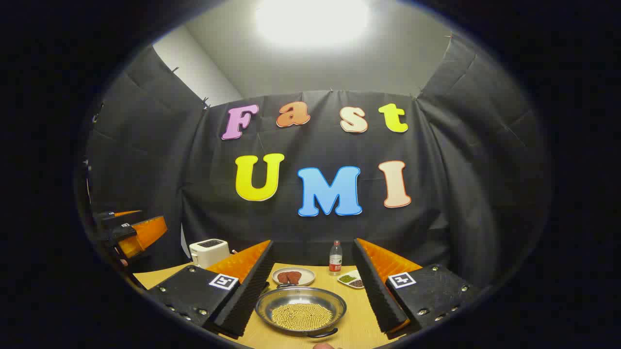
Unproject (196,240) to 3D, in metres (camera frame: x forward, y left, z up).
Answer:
(0.743, 0.759, -0.465)

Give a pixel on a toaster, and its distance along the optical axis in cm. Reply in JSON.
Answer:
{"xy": [209, 251], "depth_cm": 51.6}

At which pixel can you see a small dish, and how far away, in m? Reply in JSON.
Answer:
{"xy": [352, 280], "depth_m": 0.532}

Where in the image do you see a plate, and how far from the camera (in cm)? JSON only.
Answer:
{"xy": [306, 278], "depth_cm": 58.8}

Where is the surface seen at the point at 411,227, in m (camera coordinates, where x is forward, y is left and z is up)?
(0.706, -0.553, -0.311)

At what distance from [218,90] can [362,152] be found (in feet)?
7.927

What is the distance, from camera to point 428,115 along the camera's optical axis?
0.842 m

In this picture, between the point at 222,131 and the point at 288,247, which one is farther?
the point at 222,131

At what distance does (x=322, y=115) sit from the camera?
1.000 metres

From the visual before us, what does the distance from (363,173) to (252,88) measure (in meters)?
2.591

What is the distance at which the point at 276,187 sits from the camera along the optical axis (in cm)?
88.4

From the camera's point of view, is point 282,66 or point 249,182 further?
point 282,66

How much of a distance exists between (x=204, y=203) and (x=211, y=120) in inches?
30.80

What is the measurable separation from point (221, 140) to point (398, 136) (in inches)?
49.50

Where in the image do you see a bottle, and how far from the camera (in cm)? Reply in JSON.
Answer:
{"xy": [335, 258], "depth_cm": 63.2}

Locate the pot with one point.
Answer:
[301, 305]

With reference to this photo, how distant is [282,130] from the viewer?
38.91 inches

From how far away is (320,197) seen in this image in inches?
33.55

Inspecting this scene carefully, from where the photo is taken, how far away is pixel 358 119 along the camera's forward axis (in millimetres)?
967

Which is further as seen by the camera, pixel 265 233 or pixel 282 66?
pixel 282 66

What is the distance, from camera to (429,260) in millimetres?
591

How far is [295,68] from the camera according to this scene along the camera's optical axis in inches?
71.16
